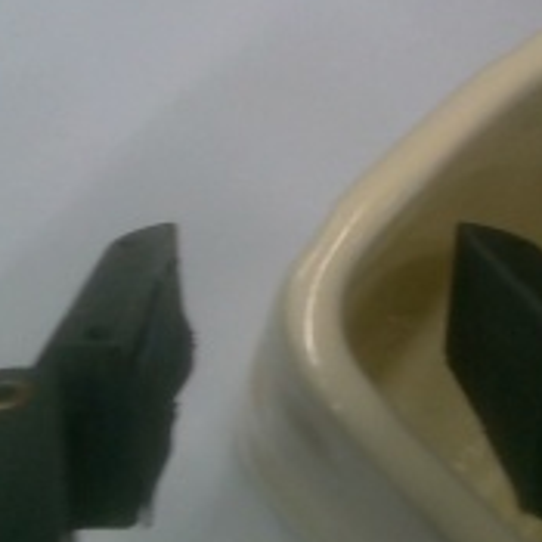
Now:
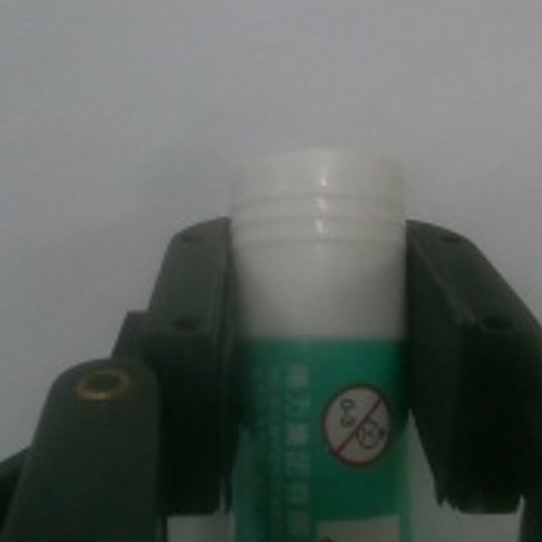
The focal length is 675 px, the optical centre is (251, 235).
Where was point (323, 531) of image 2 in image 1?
out of view
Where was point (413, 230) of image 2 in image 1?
on the gripper
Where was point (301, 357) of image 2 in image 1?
out of view
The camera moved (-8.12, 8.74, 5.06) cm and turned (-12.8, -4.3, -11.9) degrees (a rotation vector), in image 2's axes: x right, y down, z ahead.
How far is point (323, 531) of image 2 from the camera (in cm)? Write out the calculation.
Match in image 1: out of view, so can't triangulate
Depth ≈ 7.2 cm
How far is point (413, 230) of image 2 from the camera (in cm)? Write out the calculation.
Match in image 1: it moves with the camera, so can't triangulate
Depth ≈ 9.2 cm
